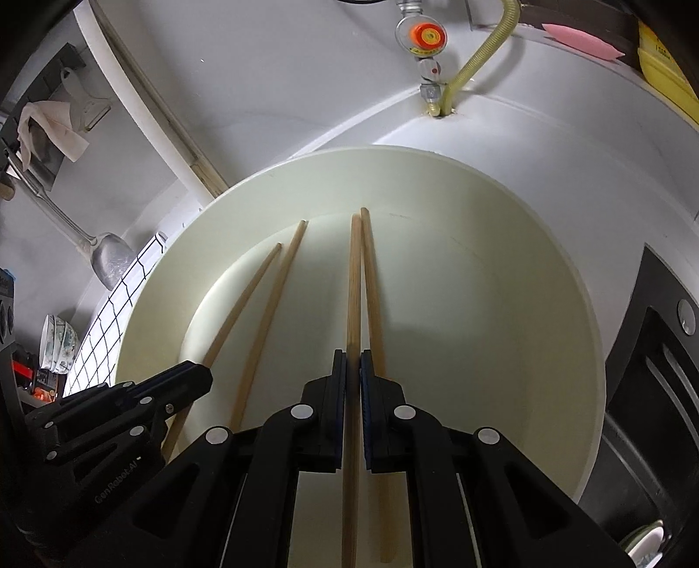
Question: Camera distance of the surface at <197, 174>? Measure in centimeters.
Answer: Around 19.1 cm.

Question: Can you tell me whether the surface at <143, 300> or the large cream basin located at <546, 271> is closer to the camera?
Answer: The large cream basin located at <546, 271>, it seems.

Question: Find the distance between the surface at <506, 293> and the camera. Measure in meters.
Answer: Somewhere near 0.143 m.

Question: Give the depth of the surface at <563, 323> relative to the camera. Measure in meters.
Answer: Roughly 0.093 m.

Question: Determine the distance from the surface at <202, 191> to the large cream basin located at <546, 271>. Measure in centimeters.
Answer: Around 26.3 cm, point to point.

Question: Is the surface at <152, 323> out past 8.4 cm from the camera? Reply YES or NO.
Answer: YES

